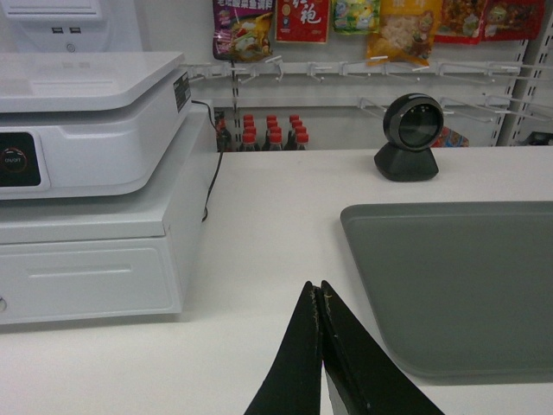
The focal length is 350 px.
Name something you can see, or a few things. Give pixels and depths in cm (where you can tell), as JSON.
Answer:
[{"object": "silver tray", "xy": [457, 285]}, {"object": "white cash register", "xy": [85, 130], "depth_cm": 23.8}]

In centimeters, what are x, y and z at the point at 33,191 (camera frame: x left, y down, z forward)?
(17.5, -1.5, 24.5)

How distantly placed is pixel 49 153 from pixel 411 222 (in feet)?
1.315

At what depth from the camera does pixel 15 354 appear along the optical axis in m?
0.285

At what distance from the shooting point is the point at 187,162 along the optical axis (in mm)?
370

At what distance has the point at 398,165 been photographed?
0.577m

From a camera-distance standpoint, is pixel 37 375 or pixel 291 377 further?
pixel 37 375

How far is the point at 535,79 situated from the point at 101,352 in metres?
1.392

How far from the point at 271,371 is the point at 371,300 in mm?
279

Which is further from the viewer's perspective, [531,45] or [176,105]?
[531,45]

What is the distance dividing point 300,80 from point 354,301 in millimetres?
895

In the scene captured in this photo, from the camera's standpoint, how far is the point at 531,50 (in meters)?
1.091

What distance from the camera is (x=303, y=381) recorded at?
0.213 feet

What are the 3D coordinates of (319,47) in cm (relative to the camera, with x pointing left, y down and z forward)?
(-11.2, -49.6, 103.5)

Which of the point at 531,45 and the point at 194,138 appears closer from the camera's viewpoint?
the point at 194,138

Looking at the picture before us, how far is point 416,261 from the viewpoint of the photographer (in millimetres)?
389

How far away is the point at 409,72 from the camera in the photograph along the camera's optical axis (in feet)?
3.511

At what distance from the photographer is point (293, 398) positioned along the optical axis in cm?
6.1
